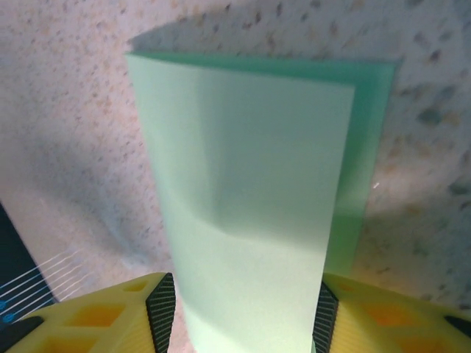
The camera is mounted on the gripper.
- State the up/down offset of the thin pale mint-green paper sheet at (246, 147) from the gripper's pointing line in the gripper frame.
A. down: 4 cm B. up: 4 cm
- B
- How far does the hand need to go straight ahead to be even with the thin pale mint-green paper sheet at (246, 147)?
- 2 cm
